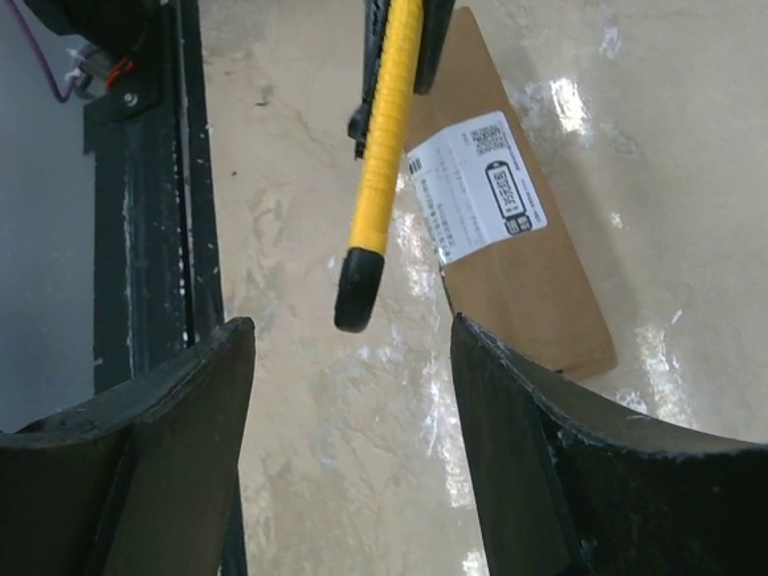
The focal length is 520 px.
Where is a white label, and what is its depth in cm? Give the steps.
Pixel: (478, 197)
Opposite edges: (421, 205), (524, 166)
Size in the image = √((524 - 421)² + (205 - 166)²) = 110 px
True size ≈ 6.0 cm
Depth = focal length × true size / size in the image = 520 × 6.0 / 110 = 28.4 cm
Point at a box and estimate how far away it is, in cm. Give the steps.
Pixel: (513, 272)
Opposite edges: (431, 232), (546, 184)
Size in the image = √((546 - 431)² + (232 - 184)²) = 125 px
True size ≈ 6.7 cm
Depth = focal length × true size / size in the image = 520 × 6.7 / 125 = 27.9 cm
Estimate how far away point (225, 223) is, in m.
0.471
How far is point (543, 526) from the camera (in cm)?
7.6
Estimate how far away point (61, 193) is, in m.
0.575
